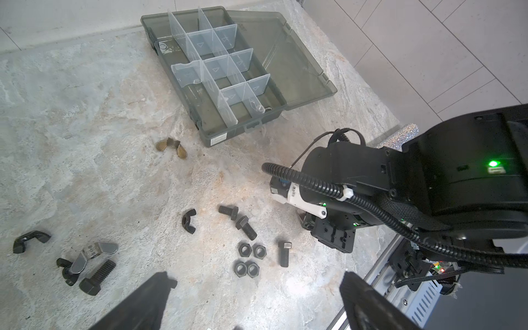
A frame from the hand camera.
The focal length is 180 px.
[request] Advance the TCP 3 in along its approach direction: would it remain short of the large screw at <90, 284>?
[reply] yes
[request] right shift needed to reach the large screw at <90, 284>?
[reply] no
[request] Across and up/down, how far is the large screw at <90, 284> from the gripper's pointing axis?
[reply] 8.7 in left, 5.8 in down
